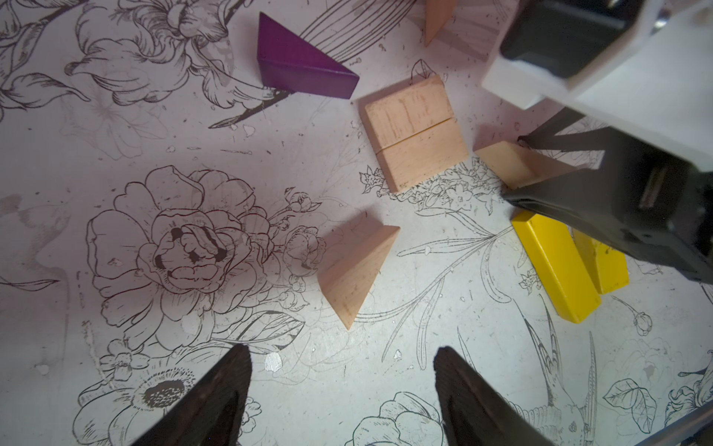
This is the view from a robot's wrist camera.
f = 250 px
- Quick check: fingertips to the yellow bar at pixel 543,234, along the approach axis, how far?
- 0.103 meters
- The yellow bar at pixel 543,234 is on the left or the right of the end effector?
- right
